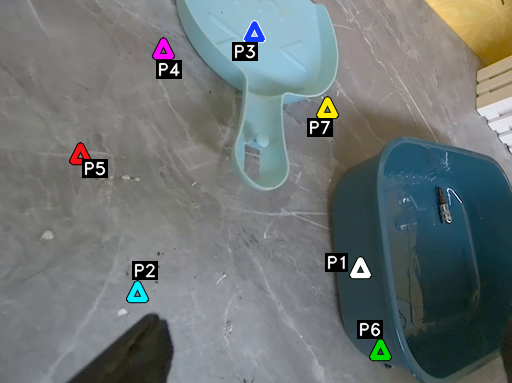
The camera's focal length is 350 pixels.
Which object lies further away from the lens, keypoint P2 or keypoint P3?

keypoint P3

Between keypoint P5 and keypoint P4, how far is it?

about 8.2 centimetres

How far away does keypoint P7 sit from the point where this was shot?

about 31.8 centimetres

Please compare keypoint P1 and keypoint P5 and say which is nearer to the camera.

keypoint P5

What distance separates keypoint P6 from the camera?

about 24.8 centimetres

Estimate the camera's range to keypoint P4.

about 24.3 centimetres

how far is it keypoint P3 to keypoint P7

about 9.1 centimetres

